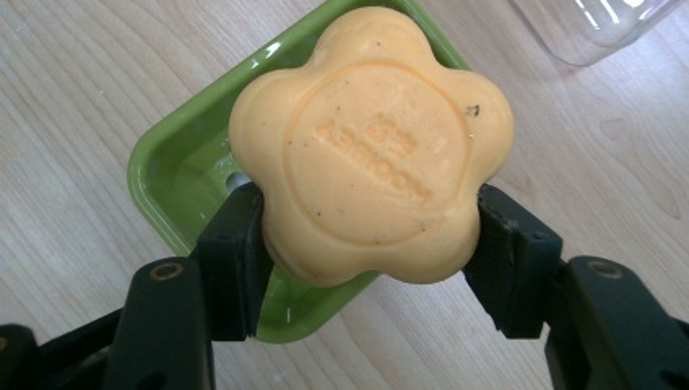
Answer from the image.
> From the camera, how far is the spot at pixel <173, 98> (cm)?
15.6 cm
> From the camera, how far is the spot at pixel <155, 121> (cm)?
15.5 cm
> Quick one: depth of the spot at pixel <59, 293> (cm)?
14.9 cm
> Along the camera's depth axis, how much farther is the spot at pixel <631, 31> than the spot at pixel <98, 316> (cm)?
3.6 cm
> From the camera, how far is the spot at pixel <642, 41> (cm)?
18.8 cm
